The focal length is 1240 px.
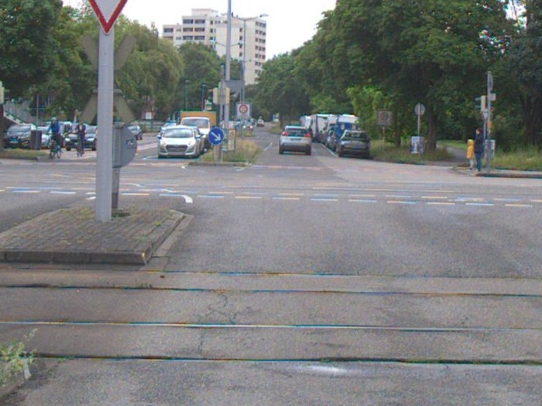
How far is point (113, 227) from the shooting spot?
1632 cm

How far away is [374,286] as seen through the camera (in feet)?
39.9

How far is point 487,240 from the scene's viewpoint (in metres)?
16.2

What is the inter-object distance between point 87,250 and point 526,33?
5861 centimetres

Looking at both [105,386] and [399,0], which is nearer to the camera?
[105,386]

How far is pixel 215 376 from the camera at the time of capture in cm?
768

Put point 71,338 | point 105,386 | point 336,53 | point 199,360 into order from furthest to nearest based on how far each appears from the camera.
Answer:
point 336,53 → point 71,338 → point 199,360 → point 105,386

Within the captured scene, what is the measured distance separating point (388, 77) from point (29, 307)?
58074 mm

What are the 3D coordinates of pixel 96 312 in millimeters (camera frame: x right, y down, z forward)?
(-1426, 853, 10155)

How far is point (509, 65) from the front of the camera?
203 ft

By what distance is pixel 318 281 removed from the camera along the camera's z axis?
12.4 meters

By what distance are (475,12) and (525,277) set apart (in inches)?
2054

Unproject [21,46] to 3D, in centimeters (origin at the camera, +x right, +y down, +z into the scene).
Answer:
(-1017, -612, 5035)

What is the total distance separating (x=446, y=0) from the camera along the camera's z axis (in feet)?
213

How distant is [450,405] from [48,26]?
45659 mm

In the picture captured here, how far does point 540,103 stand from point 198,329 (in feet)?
199

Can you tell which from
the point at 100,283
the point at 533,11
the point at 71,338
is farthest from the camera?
the point at 533,11

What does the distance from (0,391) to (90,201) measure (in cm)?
1582

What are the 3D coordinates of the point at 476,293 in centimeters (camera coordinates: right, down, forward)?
(195, 82, 1185)

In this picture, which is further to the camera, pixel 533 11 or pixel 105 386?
pixel 533 11

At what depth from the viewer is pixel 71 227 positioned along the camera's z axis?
53.1 ft

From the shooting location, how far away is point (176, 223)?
17287mm

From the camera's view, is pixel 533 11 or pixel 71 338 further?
pixel 533 11
